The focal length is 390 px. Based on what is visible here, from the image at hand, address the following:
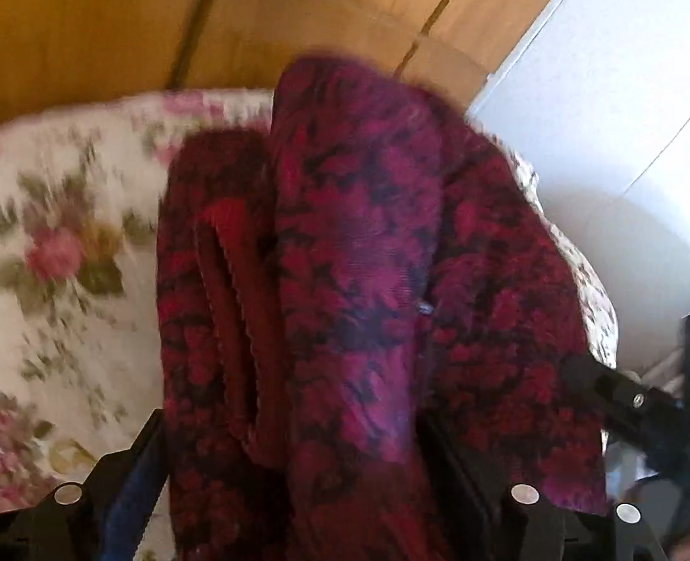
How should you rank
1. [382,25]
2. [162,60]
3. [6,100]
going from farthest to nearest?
[382,25]
[162,60]
[6,100]

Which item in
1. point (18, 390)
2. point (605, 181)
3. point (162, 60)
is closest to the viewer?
point (18, 390)

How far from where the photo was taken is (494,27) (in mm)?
654

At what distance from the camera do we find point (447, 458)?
3.45 inches

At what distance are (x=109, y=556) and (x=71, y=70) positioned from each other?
1.238 ft

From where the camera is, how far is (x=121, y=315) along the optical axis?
167 millimetres

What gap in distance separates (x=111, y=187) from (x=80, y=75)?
0.175 meters

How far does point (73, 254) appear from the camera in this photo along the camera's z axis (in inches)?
6.69

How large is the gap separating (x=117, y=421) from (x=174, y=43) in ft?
1.188

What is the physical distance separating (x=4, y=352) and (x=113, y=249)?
0.084 m

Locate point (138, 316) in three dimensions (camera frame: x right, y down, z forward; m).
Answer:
(-0.100, 0.016, 0.172)

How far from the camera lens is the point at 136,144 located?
0.798ft

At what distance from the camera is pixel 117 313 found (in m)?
0.166

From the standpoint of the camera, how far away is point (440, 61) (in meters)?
0.657

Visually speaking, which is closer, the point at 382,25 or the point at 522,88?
the point at 382,25

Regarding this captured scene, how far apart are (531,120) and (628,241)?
374 mm

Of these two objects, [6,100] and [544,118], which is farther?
[544,118]

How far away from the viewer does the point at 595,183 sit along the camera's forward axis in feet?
2.562

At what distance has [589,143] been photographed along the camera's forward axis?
0.759 m

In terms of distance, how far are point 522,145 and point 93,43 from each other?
2.996 ft

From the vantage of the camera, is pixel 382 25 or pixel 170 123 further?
pixel 382 25

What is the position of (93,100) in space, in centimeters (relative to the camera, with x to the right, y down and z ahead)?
(-23.7, -18.4, 29.6)

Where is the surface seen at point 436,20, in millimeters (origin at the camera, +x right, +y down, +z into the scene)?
(167, -437, 542)
